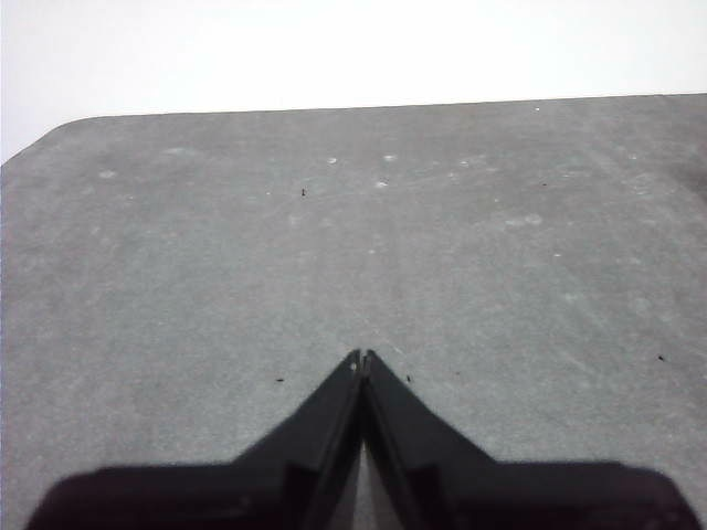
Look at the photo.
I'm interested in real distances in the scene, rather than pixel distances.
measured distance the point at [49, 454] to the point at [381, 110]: 571 mm
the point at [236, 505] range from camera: 52 mm
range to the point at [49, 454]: 248 mm
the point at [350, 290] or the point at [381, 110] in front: the point at [350, 290]
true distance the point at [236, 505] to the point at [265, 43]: 696 mm
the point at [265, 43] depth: 661 mm
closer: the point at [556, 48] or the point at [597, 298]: the point at [597, 298]
